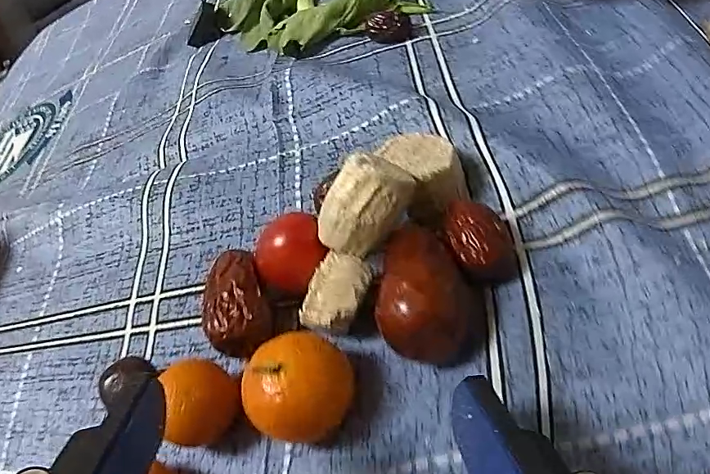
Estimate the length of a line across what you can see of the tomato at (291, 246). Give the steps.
True size ≈ 3.0 cm
Edge pixels: (269, 288), (309, 214)
Size in the image = √((309 - 269)² + (288 - 214)²) = 84 px
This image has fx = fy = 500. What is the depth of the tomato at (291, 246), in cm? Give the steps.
Depth = focal length × true size / size in the image = 500 × 3.0 / 84 = 17.9 cm
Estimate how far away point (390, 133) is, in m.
0.220
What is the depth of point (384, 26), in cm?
25.9
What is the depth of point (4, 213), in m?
0.343
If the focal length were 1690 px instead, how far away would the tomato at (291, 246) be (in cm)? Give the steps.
Depth = focal length × true size / size in the image = 1690 × 3.0 / 84 = 60.4 cm
